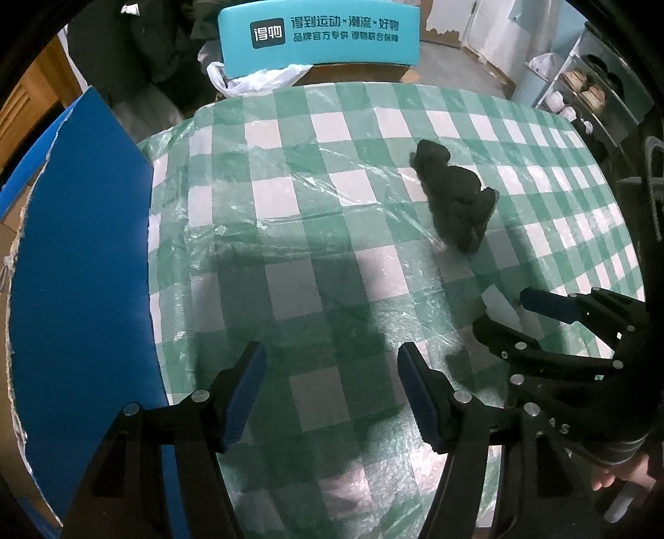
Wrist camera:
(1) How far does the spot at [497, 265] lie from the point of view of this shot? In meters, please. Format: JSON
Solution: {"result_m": 0.178}
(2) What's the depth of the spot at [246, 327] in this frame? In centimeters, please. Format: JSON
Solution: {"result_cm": 14.1}
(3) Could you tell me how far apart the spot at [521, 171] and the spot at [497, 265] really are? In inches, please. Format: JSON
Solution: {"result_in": 5.4}
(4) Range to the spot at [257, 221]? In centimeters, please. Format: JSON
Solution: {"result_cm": 16.2}
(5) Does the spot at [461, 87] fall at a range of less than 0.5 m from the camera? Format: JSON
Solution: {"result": false}
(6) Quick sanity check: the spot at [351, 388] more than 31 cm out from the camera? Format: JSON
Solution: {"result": false}
